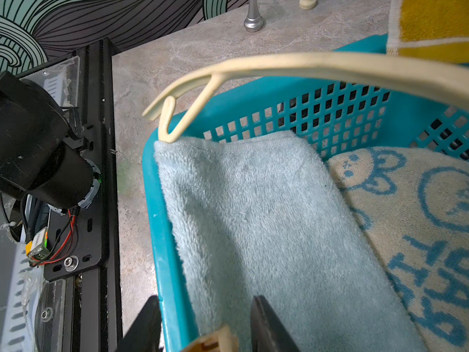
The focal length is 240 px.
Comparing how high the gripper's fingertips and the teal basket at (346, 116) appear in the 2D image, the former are lower.
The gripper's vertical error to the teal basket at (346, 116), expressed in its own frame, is 1.4 in up.
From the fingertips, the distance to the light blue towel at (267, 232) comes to 3.2 in.
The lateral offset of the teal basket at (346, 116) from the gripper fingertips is 5.2 in right.
